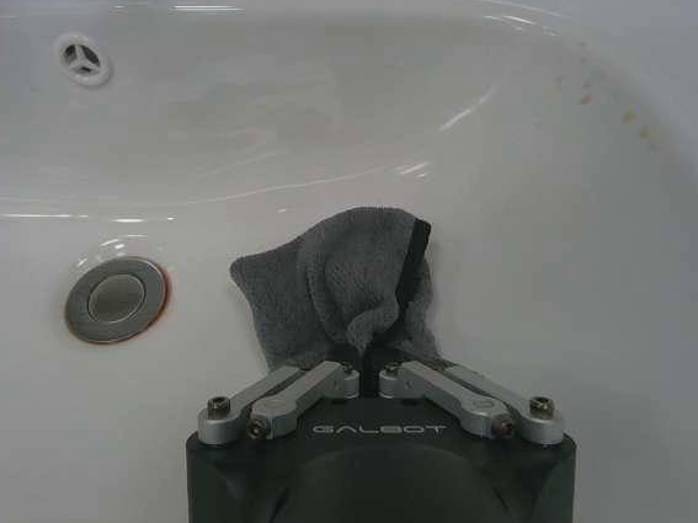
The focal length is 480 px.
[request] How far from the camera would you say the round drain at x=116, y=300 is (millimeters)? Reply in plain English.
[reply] Its depth is about 279 mm.
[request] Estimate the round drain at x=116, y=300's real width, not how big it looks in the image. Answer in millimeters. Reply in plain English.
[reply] That'd be about 59 mm.
